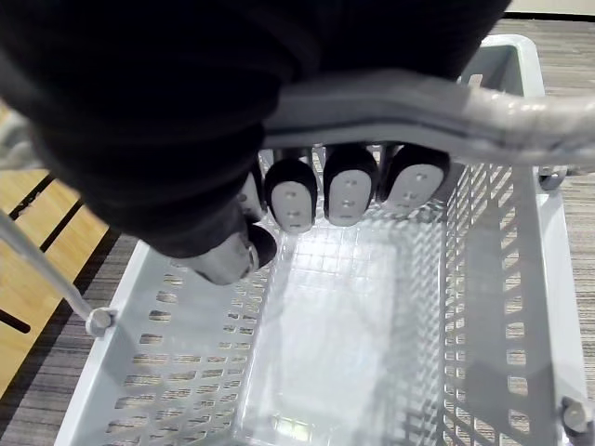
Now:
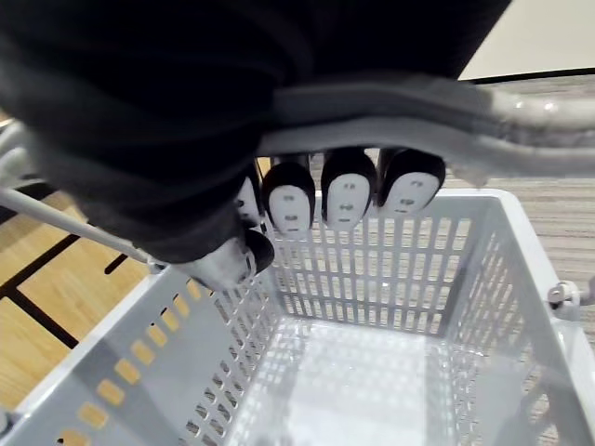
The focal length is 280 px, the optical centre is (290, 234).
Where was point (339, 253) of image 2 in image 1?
hidden
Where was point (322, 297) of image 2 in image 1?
hidden
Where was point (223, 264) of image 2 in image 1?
on the gripper
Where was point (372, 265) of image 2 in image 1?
hidden
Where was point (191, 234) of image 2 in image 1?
on the gripper
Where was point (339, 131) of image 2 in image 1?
on the gripper
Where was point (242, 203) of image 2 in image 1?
on the gripper
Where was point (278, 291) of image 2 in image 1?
hidden
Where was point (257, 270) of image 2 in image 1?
on the gripper
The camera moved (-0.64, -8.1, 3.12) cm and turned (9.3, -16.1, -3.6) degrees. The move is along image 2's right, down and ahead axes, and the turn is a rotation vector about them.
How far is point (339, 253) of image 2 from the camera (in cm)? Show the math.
Match in image 1: hidden, so can't triangulate
Depth by eye ≈ 31.4 cm
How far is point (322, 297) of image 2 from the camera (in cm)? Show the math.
Match in image 1: hidden, so can't triangulate
Depth by eye ≈ 37.3 cm
